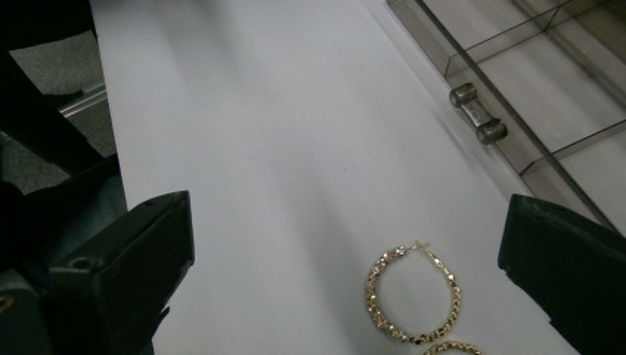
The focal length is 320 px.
1. What is the distance between the camera and the spot at [399, 253] in inches? Roughly is fine.
6
2. What is the distance between the camera and the spot at [418, 117] in inches? Roughly is fine.
7
3. What is the distance between the camera and the spot at [600, 160] in inches? Roughly is fine.
6
4. What is the distance between the camera and the spot at [86, 195] in inches? Roughly is fine.
13
5. What is the distance between the camera and the spot at [259, 127] in inches? Roughly is fine.
8
